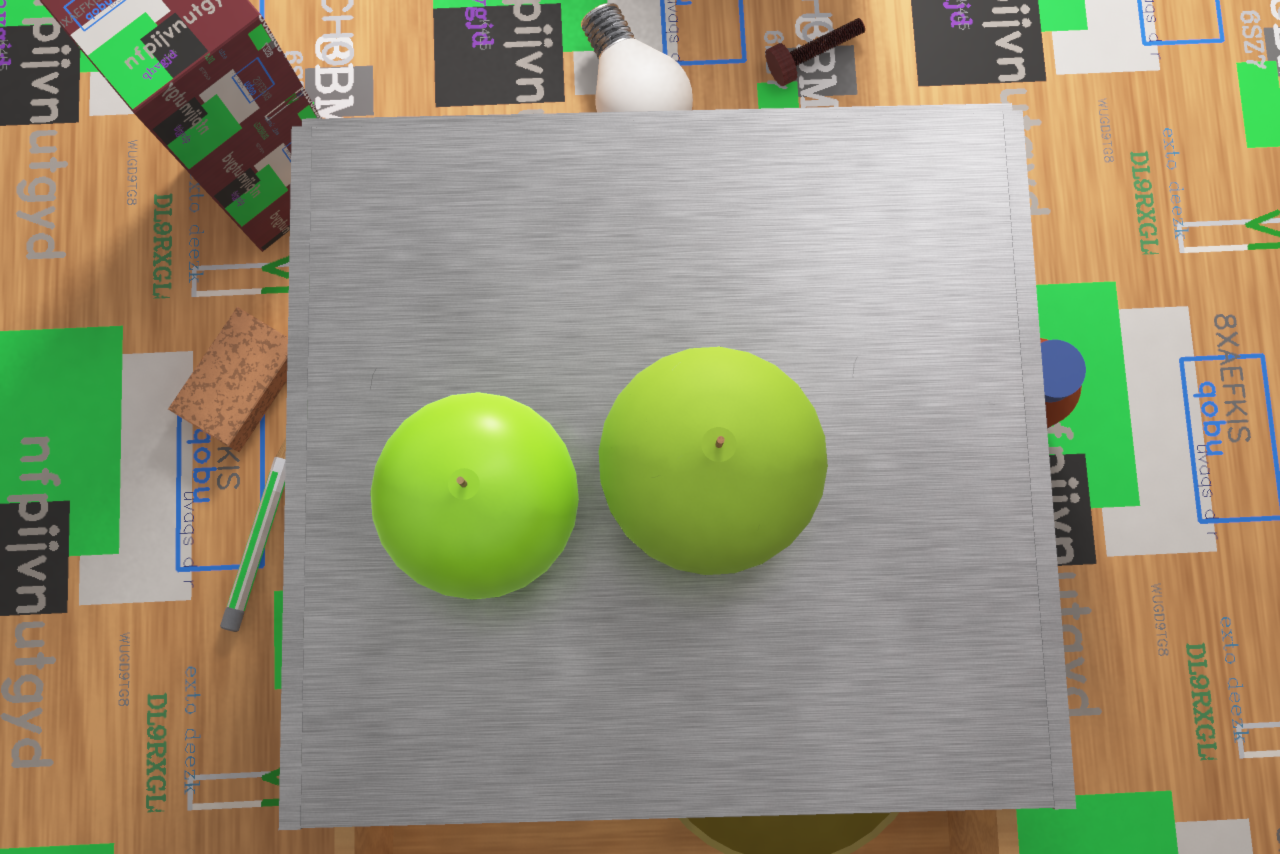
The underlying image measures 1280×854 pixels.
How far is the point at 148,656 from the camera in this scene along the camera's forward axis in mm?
762

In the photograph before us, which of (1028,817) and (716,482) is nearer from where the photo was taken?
(716,482)

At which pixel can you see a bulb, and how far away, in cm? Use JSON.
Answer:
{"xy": [632, 68], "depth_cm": 76.4}

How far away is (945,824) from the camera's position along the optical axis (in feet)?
2.04

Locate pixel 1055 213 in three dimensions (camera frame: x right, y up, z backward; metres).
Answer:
(0.251, 0.129, -0.809)

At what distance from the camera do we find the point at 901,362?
536mm

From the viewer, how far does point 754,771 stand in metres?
0.51

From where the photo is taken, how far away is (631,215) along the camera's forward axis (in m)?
0.55

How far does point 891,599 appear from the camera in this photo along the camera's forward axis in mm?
521

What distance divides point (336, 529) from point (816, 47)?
45.2cm

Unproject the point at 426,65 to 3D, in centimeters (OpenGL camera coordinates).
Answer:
(-13.1, 22.2, -82.2)

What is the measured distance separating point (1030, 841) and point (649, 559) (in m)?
0.36

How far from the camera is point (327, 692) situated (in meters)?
0.51

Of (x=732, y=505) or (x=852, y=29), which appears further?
(x=852, y=29)

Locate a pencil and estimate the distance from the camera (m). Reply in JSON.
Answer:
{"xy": [256, 543], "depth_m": 0.763}

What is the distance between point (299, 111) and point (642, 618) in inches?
13.63

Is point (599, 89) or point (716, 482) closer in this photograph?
point (716, 482)

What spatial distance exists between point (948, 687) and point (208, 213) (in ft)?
1.73

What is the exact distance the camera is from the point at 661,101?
2.504 ft
